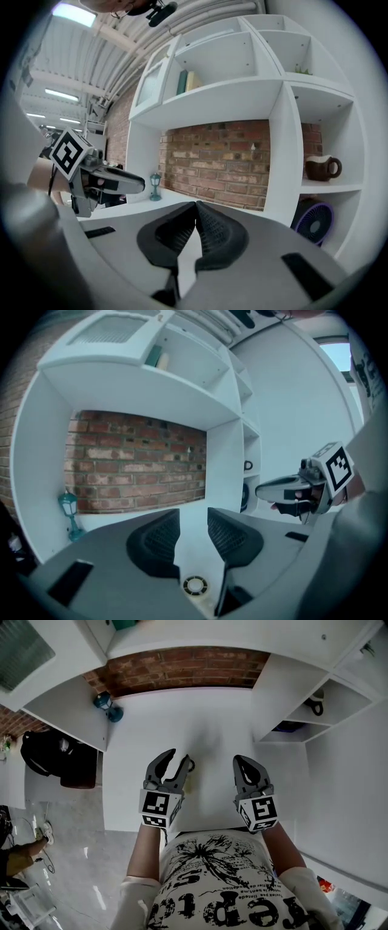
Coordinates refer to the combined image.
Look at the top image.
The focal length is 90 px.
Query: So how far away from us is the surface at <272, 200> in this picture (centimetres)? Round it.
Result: approx. 26 centimetres
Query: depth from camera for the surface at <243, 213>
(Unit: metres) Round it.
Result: approx. 0.07 metres
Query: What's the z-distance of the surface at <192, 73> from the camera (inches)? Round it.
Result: approx. 16 inches
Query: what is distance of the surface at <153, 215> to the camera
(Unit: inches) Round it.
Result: approx. 3 inches
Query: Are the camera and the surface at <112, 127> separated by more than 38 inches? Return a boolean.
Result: true
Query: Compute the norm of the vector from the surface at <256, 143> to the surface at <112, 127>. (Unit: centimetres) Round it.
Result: approx. 297 centimetres
